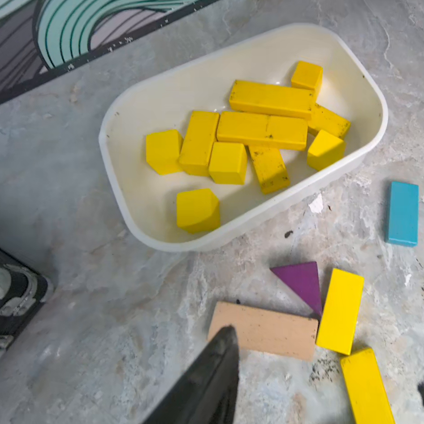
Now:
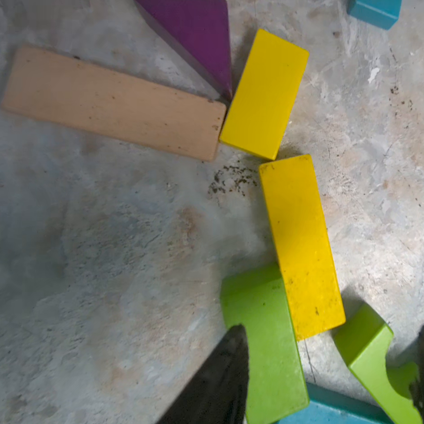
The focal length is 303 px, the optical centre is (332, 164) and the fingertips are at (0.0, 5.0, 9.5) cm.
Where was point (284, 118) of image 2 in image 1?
[353, 322]
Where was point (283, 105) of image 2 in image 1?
[352, 315]
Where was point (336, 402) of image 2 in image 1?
out of view
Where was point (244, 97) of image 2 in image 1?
[328, 313]
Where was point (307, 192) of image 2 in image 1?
[373, 377]
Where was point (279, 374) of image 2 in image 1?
out of view
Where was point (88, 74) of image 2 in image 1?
[247, 313]
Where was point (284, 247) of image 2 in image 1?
[362, 422]
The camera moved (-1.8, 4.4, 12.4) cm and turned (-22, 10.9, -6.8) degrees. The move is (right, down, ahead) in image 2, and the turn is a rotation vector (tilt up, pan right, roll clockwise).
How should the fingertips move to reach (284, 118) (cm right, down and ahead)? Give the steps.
Match in image 1: (353, 322)
Lens distortion: small, but non-square pixels can throw off triangulation
Depth by eye ≈ 16.3 cm
Right of the camera ≈ -2.5 cm
Down from the camera ≈ -2.3 cm
From the fingertips = (right, down, depth) - fingertips = (-2.5, -2.3, 16.3) - (0.0, 5.0, 9.5) = (-2.5, -7.3, 6.8) cm
Between the fingers? no
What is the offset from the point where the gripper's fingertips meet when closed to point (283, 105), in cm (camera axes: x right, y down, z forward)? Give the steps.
Match in image 1: (352, 315)
Lens distortion: small, but non-square pixels can throw off triangulation
Depth by eye ≈ 16.3 cm
Right of the camera ≈ -2.6 cm
Down from the camera ≈ -3.0 cm
From the fingertips = (right, down, depth) - fingertips = (-2.6, -3.0, 16.3) - (0.0, 5.0, 9.5) = (-2.6, -8.0, 6.8) cm
Between the fingers? no
